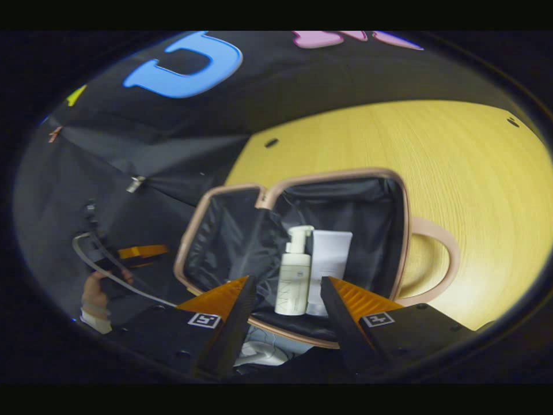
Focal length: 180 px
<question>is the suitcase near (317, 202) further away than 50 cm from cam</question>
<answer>no</answer>
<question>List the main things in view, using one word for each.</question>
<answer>case, bottle, tube, table, gripper</answer>
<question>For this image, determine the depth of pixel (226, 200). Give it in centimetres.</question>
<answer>35.3</answer>
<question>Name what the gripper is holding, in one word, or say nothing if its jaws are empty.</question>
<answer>nothing</answer>
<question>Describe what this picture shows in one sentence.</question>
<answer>A gripper reaches toward an open pink case with a dark lining, which holds a pump bottle and a white tube beside a light wood tabletop.</answer>
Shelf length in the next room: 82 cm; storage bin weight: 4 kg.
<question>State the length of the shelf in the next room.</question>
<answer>82 cm</answer>
